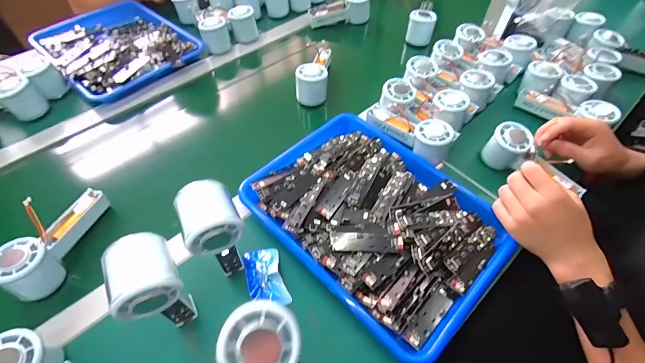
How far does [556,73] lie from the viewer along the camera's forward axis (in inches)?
23.99

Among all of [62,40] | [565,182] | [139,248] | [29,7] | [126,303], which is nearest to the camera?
[126,303]

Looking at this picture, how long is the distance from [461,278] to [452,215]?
88 millimetres

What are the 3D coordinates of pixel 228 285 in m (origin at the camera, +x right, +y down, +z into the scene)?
(-0.122, 0.136, 0.431)

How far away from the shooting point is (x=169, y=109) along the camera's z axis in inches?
48.13

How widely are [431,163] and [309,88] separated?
0.258 meters

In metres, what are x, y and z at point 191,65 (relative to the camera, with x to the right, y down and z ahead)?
(-0.279, -0.248, 0.710)

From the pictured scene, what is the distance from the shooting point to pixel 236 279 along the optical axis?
0.435 metres

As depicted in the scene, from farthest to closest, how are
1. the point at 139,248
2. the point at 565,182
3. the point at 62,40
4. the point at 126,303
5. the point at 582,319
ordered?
the point at 62,40 → the point at 565,182 → the point at 582,319 → the point at 139,248 → the point at 126,303

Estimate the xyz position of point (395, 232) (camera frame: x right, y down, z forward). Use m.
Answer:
(0.096, 0.068, 0.437)

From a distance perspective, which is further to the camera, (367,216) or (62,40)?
(62,40)

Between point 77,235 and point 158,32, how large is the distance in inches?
19.26

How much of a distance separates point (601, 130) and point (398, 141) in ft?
0.921

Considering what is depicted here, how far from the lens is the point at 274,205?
46.0 centimetres

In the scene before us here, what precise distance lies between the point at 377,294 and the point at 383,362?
74 millimetres

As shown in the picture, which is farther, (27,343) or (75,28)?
(75,28)

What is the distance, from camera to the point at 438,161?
53.0cm

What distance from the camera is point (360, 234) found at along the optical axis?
435mm

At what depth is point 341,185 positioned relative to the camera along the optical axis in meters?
0.488

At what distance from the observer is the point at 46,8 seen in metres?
1.900

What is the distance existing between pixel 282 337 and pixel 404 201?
0.292 m

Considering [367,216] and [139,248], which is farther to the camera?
[367,216]

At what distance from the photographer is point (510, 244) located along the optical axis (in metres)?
0.440
